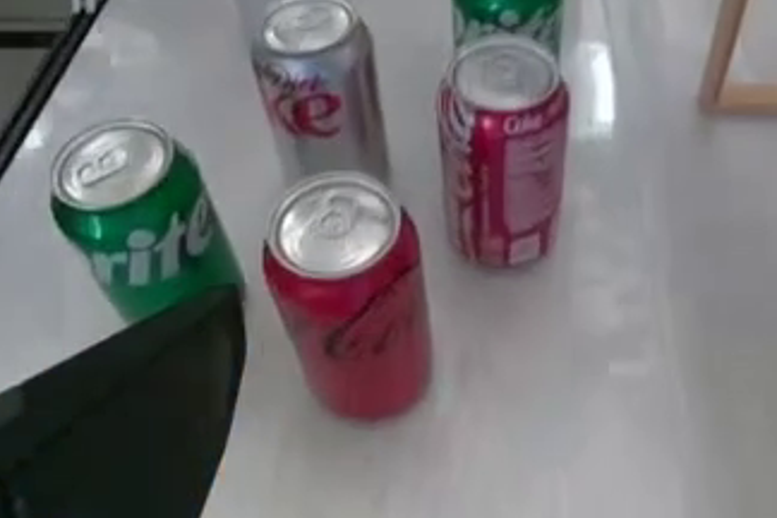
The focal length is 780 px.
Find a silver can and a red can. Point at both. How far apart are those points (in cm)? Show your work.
Silver can: pixel (315, 51), depth ≈ 39.2 cm
Red can: pixel (341, 245), depth ≈ 30.9 cm
Difference across the image ≈ 9.6 cm
Depth difference = 39.2 - 30.9 = 8.3 cm
Straight-line distance = sqrt(difference across the image^2 + depth difference^2) = sqrt(9.6^2 + 8.3^2) = 12.7 cm
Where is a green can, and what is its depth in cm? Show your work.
Location: (133, 212)
Edge pixels: (72, 244), (206, 189)
Span in the image = sqrt((206 - 72)^2 + (244 - 189)^2) = 145 px
Physical span ≈ 6.1 cm
Distance = focal length * physical span / span in the image = 780 * 6.1 / 145 = 32.8 cm
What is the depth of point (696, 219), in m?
0.466
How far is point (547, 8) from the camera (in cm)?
43.1
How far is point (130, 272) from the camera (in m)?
0.353
